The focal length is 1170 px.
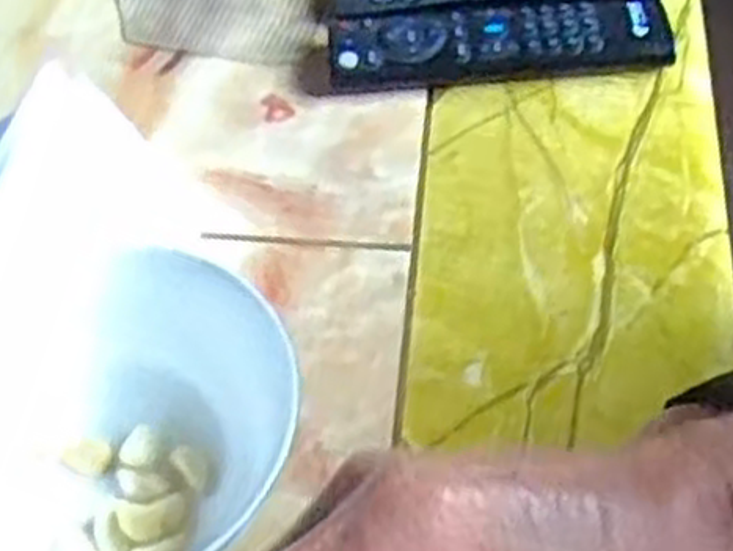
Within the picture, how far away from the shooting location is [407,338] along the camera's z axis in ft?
1.557

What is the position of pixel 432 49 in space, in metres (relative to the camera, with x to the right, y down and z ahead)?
(0.031, -0.108, 0.562)

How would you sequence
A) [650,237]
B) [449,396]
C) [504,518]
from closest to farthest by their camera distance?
1. [504,518]
2. [449,396]
3. [650,237]

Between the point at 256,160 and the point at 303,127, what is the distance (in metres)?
0.029

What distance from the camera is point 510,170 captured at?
532mm

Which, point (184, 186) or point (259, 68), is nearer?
point (184, 186)

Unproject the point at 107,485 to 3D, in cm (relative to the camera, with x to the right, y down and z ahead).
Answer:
(-9.2, 7.5, 41.3)

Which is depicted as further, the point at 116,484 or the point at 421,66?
the point at 421,66

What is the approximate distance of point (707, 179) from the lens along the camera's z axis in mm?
528

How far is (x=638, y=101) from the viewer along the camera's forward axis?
0.557 metres

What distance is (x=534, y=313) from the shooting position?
1.570ft

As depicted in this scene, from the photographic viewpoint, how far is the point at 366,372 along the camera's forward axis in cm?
46.4

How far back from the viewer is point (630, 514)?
267mm

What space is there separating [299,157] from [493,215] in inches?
3.76

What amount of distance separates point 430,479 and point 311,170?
0.995ft

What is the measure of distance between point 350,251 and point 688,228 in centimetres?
14.5

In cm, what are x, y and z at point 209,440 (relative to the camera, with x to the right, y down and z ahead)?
(-5.5, 5.8, 41.0)

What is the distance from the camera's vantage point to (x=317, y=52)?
1.917 ft

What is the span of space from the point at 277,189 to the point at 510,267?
0.372 ft

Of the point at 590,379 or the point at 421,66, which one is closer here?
the point at 590,379

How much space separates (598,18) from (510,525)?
0.374 metres

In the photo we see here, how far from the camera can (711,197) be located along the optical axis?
0.522m

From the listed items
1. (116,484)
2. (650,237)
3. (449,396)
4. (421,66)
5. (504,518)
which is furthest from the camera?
(421,66)
